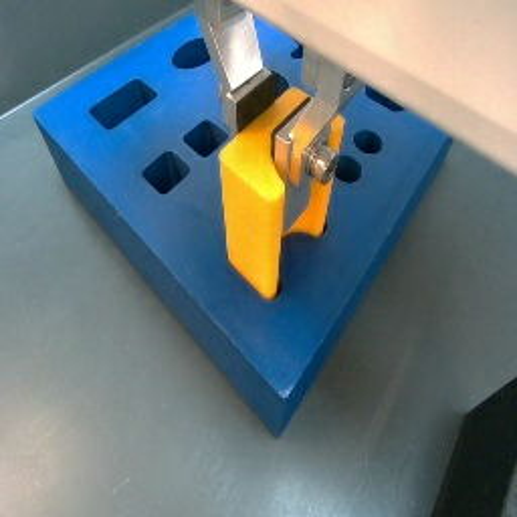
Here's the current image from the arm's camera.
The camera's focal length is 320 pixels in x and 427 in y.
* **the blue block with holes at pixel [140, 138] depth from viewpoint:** 0.202 metres
